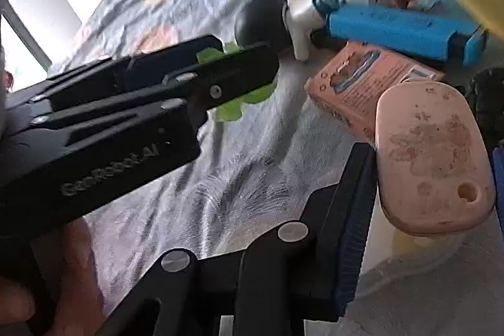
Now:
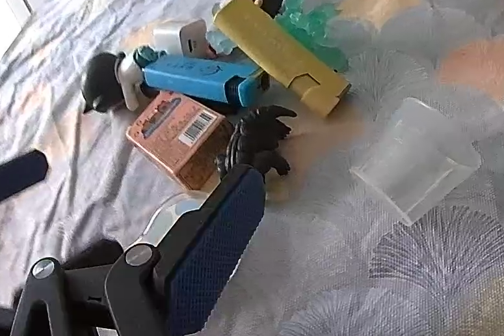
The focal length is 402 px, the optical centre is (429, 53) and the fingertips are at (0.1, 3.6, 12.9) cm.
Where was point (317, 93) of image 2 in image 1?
out of view
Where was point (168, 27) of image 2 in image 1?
out of view
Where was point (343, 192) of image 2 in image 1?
out of view
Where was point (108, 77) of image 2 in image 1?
[271, 22]
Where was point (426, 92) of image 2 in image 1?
out of view
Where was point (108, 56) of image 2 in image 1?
out of view
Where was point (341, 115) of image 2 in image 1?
out of view
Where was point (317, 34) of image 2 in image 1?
out of view
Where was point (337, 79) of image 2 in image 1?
out of view
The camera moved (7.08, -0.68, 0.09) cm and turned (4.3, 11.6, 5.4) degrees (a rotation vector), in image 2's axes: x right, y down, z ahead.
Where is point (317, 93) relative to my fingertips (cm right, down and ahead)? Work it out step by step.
Match in image 1: out of view, so can't triangulate
Depth ≈ 18.7 cm
Right of the camera ≈ -5.4 cm
Down from the camera ≈ 1.9 cm
From the fingertips = (right, down, depth) - fingertips = (-5.4, 1.9, 18.7) - (0.1, 3.6, 12.9) = (-5.5, -1.7, 5.8) cm
Between the fingers? no
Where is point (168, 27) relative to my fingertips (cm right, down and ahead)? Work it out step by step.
Match in image 1: out of view, so can't triangulate
Depth ≈ 21.6 cm
Right of the camera ≈ -16.5 cm
Down from the camera ≈ -1.7 cm
From the fingertips = (right, down, depth) - fingertips = (-16.5, -1.7, 21.6) - (0.1, 3.6, 12.9) = (-16.6, -5.3, 8.7) cm
Between the fingers? no
